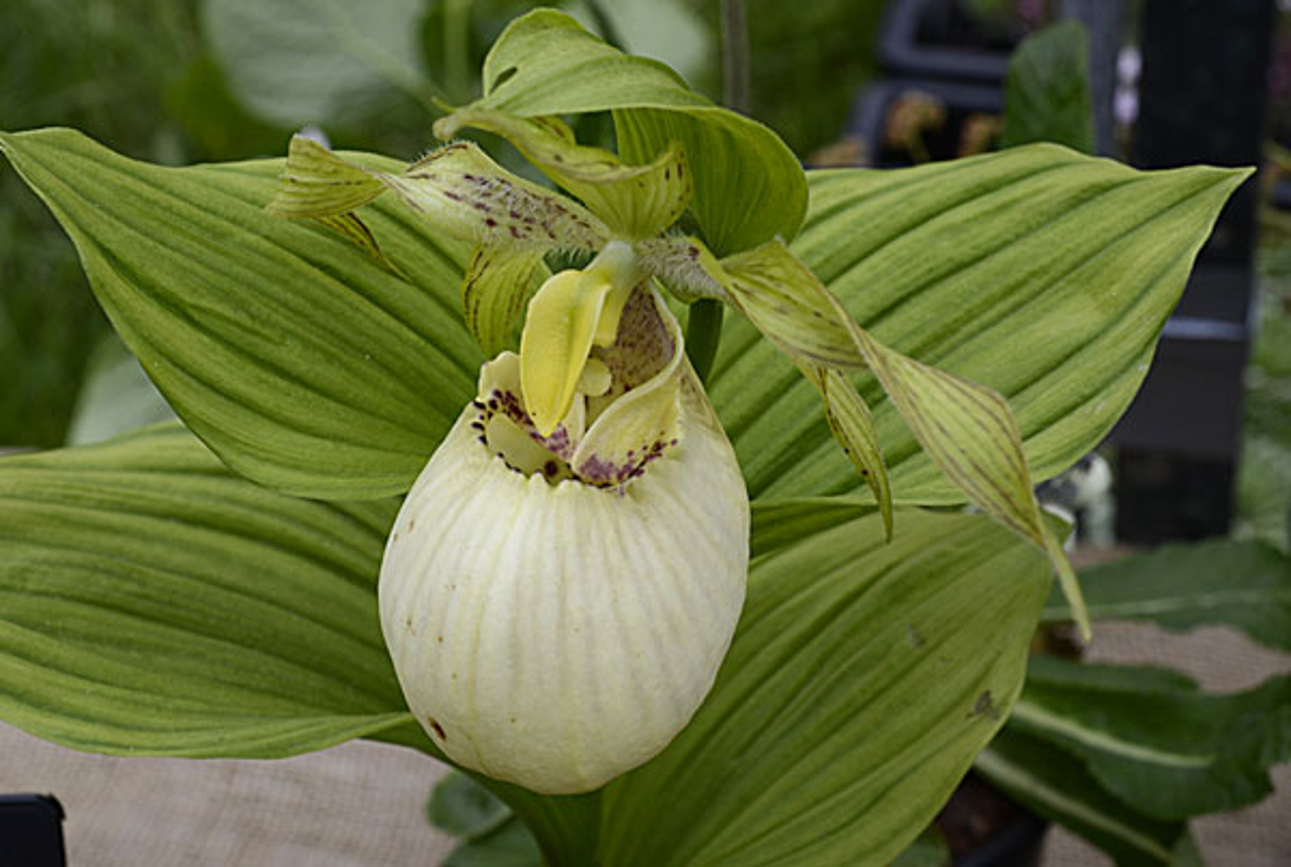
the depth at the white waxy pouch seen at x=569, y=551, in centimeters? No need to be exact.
It's about 21 cm away.

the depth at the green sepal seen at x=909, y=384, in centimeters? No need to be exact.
It's about 21 cm away.

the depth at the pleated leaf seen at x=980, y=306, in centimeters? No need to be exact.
It's about 25 cm away.

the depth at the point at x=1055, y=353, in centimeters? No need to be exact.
It's about 24 cm away.

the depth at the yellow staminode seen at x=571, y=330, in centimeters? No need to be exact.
It's about 23 cm away.

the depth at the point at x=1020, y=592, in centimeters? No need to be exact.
It's about 26 cm away.

